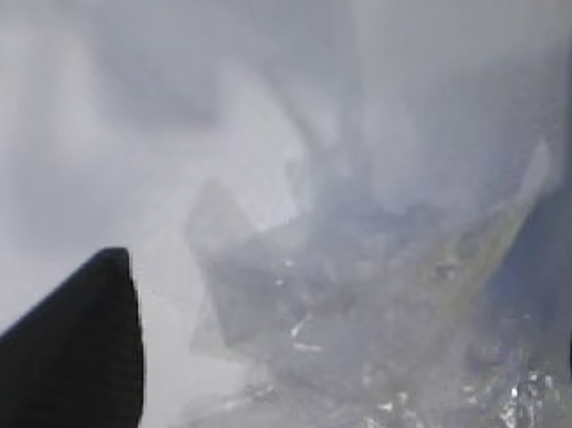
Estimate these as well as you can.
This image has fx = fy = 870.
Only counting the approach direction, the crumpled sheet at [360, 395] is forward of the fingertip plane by 4.3 cm.
